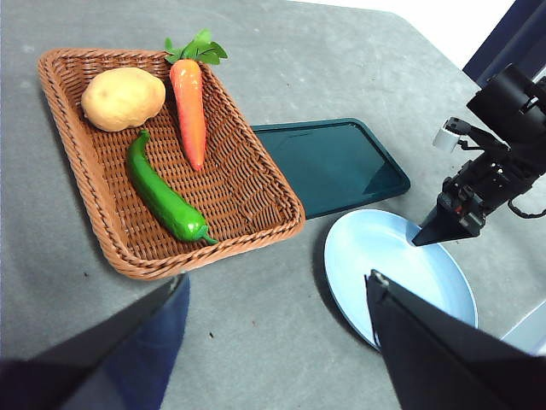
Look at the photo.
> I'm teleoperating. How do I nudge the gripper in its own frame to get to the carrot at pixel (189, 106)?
Left 10.7 centimeters, then up 2.1 centimeters, then forward 36.1 centimeters
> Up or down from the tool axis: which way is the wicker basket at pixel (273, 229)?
Down
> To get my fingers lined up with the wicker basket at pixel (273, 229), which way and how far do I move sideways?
Left 0.6 centimeters
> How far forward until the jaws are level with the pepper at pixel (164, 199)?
24.1 centimeters
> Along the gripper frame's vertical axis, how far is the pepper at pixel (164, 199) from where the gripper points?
Down 5.5 centimeters
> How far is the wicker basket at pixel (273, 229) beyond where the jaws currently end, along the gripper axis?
23.0 centimeters
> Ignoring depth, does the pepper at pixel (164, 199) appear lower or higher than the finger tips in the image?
Higher
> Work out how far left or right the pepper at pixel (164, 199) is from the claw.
Left 11.2 centimeters
